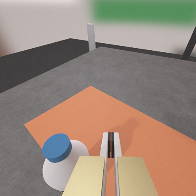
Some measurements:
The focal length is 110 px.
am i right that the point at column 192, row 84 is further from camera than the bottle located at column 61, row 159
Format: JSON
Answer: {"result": true}
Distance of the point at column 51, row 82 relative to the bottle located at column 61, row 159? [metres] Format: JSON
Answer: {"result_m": 0.485}
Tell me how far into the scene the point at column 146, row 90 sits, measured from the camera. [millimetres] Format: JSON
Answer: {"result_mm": 461}
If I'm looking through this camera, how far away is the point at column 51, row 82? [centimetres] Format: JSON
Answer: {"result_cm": 55.2}
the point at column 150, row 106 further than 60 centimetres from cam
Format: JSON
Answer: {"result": false}
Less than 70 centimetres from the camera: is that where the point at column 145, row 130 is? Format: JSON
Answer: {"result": true}
